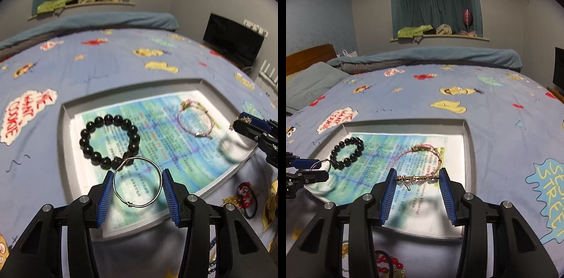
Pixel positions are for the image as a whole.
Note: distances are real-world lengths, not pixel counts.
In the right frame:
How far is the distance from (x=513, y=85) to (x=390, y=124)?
1.904 feet

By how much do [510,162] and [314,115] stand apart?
0.695 metres

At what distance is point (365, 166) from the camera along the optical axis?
0.684ft

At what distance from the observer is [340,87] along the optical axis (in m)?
0.693

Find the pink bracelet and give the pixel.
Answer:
[401,154]

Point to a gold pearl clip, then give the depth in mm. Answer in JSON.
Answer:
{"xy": [418, 178], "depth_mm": 126}

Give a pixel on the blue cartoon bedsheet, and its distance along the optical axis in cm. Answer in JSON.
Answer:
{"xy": [493, 132], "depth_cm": 24.4}

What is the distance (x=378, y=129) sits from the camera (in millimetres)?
275

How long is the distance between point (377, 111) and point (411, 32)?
197.9cm

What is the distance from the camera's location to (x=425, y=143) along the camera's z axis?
23.8cm

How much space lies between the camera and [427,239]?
112 mm

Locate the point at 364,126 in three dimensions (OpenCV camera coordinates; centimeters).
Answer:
(-13.7, -2.9, 27.8)

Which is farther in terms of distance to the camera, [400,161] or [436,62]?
[436,62]

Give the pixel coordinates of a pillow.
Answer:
[309,85]

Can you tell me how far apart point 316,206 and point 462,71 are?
0.870 meters

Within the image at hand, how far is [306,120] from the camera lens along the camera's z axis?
40.1 cm

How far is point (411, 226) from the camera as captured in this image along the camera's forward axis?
0.126 meters

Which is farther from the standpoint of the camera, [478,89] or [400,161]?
[478,89]

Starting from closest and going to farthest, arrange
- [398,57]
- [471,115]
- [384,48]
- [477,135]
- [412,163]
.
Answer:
[412,163], [477,135], [471,115], [398,57], [384,48]

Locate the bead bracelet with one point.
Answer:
(336, 153)

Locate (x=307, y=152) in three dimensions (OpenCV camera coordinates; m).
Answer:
(-0.320, 0.036, 0.253)

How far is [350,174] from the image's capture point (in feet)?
0.640
